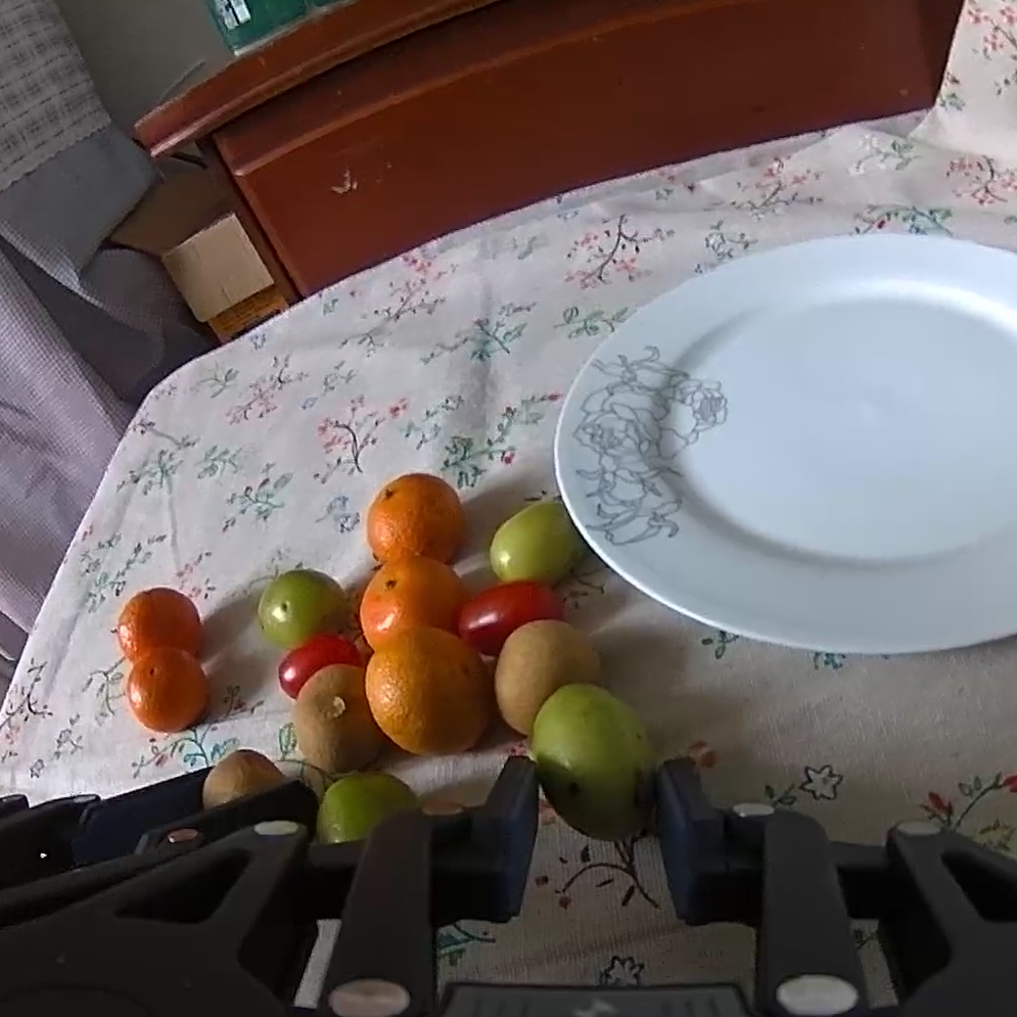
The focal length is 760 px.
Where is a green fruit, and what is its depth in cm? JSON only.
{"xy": [588, 742], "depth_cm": 15.1}
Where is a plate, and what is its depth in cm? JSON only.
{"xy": [837, 443], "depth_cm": 22.4}
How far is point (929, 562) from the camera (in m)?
0.181
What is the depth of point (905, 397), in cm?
22.7
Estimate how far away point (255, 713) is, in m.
0.235
